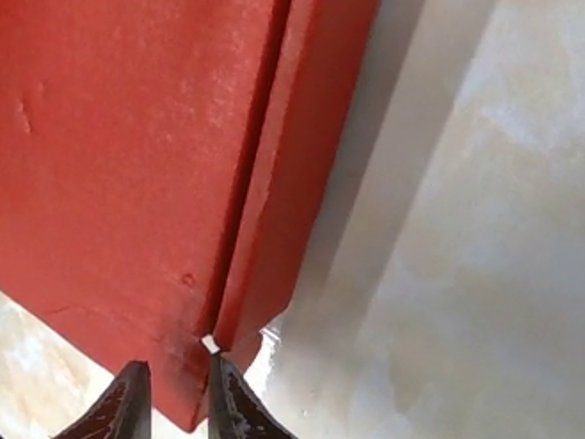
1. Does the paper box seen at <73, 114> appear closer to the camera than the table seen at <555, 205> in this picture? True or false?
false
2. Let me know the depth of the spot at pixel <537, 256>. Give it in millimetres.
125
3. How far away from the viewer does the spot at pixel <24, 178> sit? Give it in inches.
6
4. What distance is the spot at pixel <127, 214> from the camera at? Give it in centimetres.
14
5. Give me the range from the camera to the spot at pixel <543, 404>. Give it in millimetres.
130
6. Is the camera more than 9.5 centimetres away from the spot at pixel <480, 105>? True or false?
true
